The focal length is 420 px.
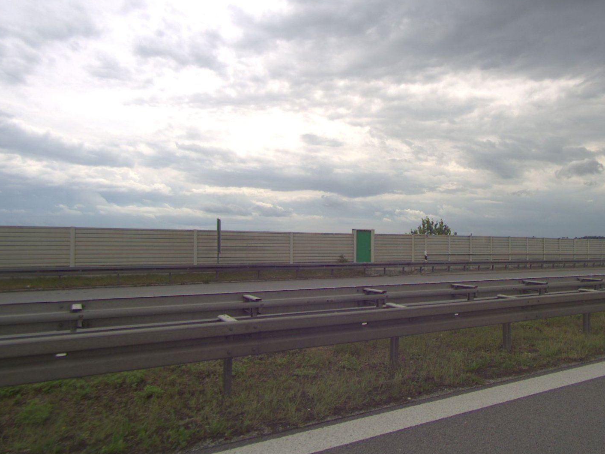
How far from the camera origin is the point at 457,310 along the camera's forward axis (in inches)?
195

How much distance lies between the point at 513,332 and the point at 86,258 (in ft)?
28.8

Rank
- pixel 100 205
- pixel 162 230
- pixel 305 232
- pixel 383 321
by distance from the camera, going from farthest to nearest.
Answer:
1. pixel 305 232
2. pixel 162 230
3. pixel 100 205
4. pixel 383 321

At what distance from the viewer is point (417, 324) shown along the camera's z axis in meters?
4.50

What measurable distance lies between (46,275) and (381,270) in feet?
54.8

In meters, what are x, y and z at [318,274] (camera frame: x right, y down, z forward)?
(0.84, 2.28, 20.85)

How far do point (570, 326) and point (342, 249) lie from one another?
17.0m

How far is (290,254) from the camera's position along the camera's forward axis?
22199 mm

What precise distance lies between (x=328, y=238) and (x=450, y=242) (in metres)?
8.79

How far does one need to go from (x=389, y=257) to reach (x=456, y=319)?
2027 cm

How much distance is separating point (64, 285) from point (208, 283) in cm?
673

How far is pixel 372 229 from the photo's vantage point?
967 inches

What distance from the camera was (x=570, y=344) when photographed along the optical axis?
5.69m

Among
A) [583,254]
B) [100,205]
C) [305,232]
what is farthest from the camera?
[583,254]

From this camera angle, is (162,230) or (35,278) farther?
(162,230)

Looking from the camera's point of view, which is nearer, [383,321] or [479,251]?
[383,321]

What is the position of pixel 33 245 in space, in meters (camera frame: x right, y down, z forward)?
(-5.75, 0.39, 9.18)

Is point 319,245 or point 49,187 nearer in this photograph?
point 49,187

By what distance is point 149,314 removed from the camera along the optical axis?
512 centimetres

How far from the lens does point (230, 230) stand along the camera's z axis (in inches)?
815

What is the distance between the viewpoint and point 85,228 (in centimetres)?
971

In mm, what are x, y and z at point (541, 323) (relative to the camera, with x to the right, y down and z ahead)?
(4098, 1582, 7095)

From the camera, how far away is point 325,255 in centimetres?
2320
